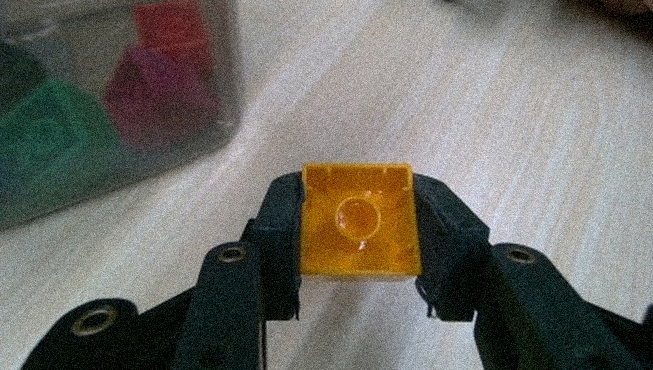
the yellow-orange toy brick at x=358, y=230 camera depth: 4 in
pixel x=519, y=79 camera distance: 8 in
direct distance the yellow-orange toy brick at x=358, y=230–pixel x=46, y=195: 5 in
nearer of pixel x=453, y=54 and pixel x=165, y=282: Pixel x=165, y=282
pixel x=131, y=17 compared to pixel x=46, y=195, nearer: Pixel x=46, y=195
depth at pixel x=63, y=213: 6 in
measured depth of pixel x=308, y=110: 7 in
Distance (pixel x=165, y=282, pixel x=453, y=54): 8 in
